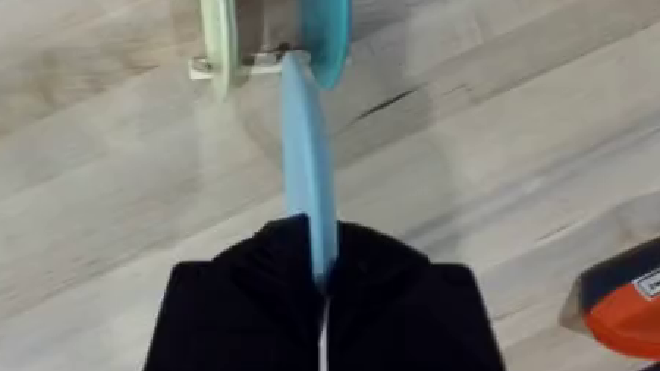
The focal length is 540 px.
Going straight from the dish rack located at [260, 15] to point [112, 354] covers 31.6 centimetres.
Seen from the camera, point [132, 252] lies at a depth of 45.0 centimetres.
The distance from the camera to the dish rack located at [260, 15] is 42.4 centimetres.
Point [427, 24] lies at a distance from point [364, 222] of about 17.3 centimetres.
